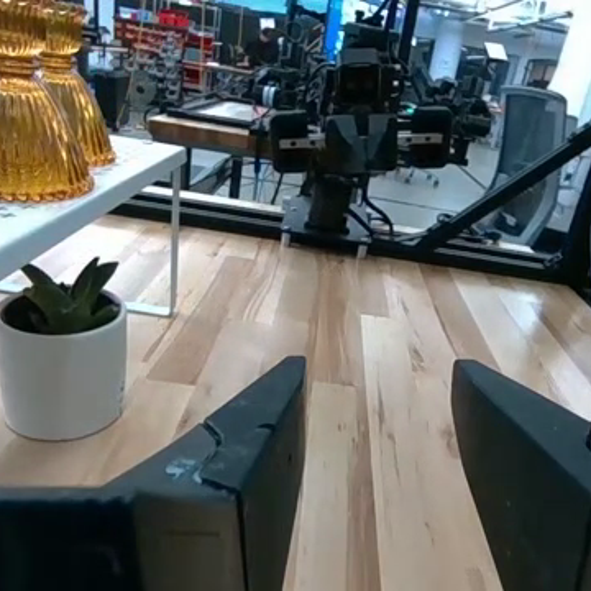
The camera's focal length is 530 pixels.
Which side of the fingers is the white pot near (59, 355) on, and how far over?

The left-right offset of the white pot near (59, 355) with respect to the end effector is 17.5 cm to the left.

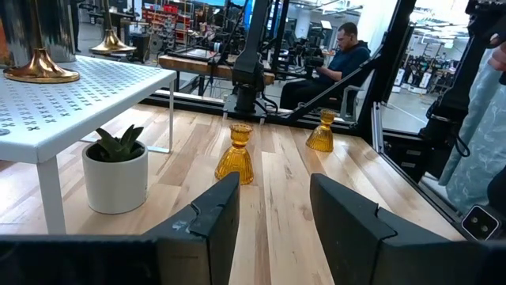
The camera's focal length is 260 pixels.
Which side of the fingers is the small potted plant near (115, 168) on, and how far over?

The left-right offset of the small potted plant near (115, 168) with respect to the end effector is 18.0 cm to the left.

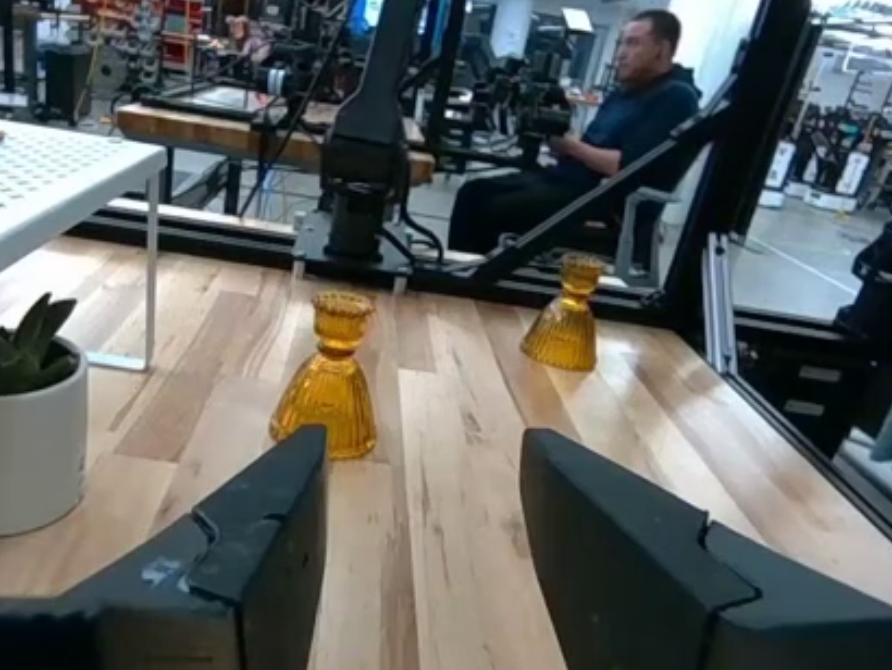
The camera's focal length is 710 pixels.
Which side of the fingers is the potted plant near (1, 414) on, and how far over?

The left-right offset of the potted plant near (1, 414) with respect to the end effector is 17.4 cm to the left.

